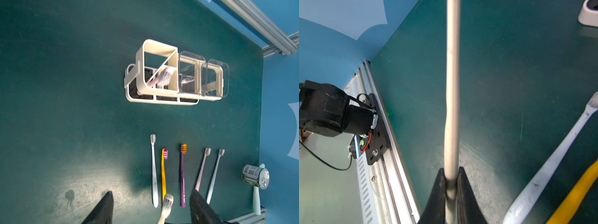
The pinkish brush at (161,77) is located 0.178 m from the end effector's fingertips.
